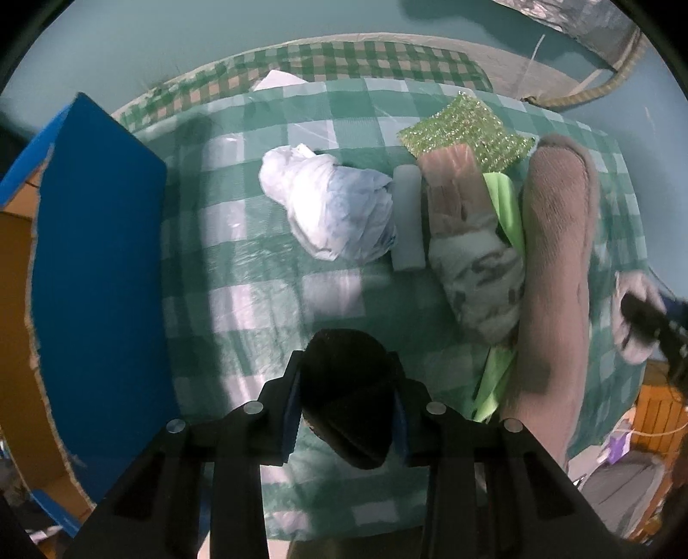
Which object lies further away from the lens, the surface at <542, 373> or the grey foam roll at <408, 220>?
the grey foam roll at <408, 220>

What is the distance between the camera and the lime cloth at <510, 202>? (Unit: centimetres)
13.7 centimetres

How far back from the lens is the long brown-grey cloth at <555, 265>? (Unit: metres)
0.087 metres

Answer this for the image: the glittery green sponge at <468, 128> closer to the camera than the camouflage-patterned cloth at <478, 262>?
no

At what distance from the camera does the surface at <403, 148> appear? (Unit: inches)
6.7 inches

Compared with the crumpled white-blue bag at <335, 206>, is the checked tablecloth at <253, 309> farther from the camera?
yes

